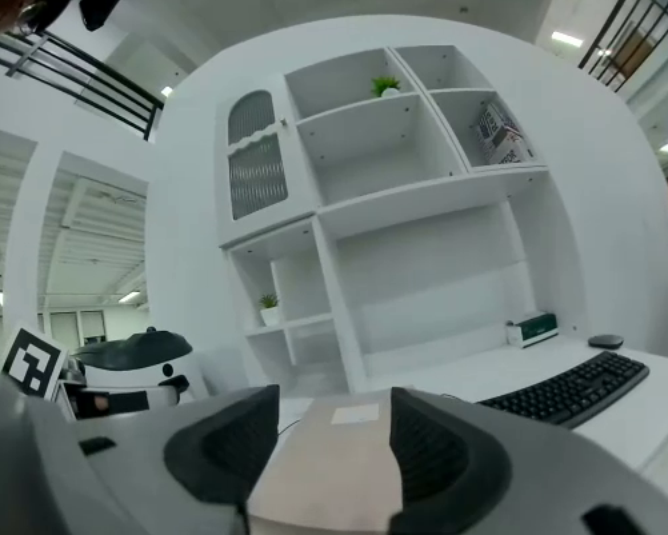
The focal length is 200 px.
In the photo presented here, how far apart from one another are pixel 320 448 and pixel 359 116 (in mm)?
837

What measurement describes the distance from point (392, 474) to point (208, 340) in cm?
108.0

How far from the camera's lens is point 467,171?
0.45m

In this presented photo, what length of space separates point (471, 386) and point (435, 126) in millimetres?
709

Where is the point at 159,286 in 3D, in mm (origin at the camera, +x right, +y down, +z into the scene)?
(-1177, 97, 1102)

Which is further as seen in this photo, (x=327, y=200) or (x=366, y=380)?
(x=327, y=200)

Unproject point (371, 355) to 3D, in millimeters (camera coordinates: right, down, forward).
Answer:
(130, 303, 646)

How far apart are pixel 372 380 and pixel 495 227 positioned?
0.73 m

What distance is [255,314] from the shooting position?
57.9 cm

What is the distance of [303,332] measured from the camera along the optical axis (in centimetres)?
79.7

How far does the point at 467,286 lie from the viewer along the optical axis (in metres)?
0.66

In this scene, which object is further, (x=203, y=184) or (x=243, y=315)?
(x=203, y=184)

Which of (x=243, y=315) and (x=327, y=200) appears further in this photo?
(x=327, y=200)

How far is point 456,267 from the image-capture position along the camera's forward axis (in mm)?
675

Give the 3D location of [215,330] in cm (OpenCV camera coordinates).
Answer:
(-61.9, 31.4, 92.2)

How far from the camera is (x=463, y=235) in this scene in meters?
0.68

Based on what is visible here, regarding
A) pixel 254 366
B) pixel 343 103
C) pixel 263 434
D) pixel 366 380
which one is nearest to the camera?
pixel 263 434

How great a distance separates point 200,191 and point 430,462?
1428mm

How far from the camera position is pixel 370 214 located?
1.876ft

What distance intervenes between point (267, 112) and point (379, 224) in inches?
21.25

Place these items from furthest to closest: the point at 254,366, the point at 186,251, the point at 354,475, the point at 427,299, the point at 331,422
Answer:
the point at 186,251
the point at 427,299
the point at 254,366
the point at 331,422
the point at 354,475

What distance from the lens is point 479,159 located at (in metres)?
0.65

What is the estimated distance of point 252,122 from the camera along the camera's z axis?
591 millimetres
